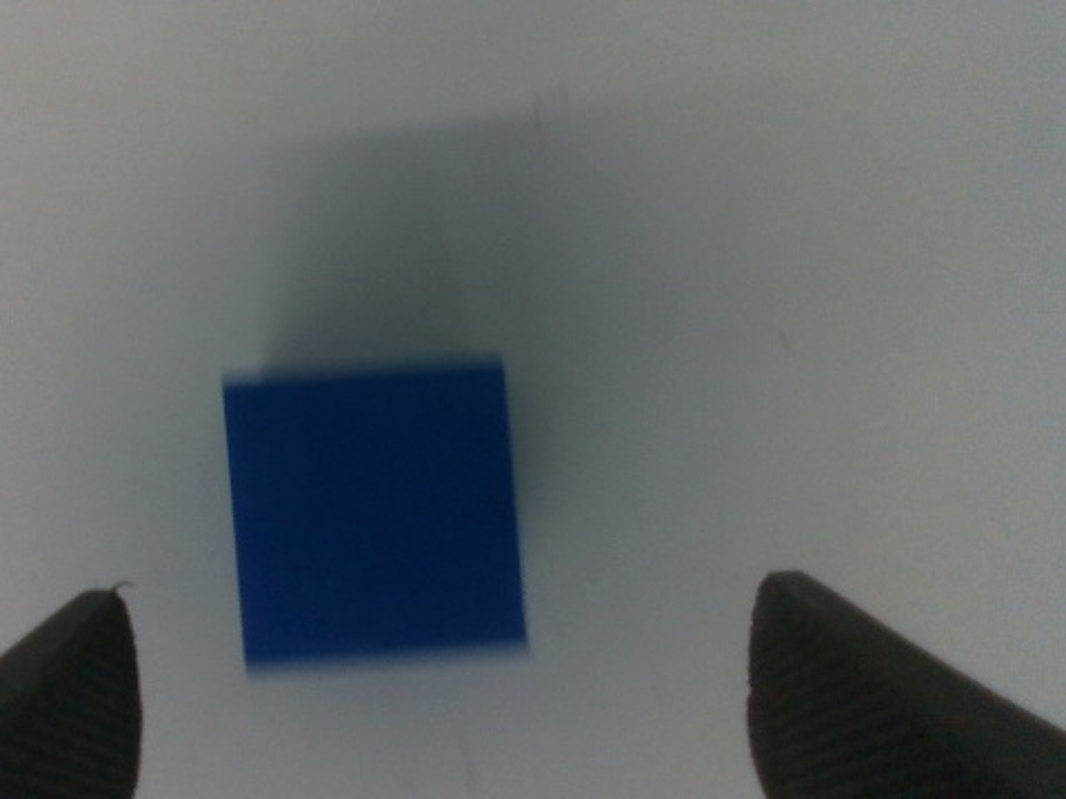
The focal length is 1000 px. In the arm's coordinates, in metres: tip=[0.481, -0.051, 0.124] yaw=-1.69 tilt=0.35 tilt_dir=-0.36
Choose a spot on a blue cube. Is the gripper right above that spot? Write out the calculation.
Blue cube: pixel (374, 516)
Going straight down, the gripper lands at: (403, 565)
Error right in the image ≈ -0.005 m
Error up in the image ≈ 0.009 m
Image right, in the arm's axes = (cos(yaw), sin(yaw)) = (cos(-1.69), sin(-1.69)) = (-0.119, -0.993)
Image up, in the arm's axes = (-sin(yaw), cos(yaw)) = (0.993, -0.119)
Move = error right × image right + error up × image up = -0.005 × (-0.119, -0.993) + 0.009 × (0.993, -0.119) = (0.010, 0.004) m
Target = tip + move = (0.481, -0.051) + (0.010, 0.004) = (0.491, -0.047) m
Distance to move = √(0.010² + 0.004²) = 0.011 m
Lined up (within 0.02 m)? 0.011 < 0.02, so yes
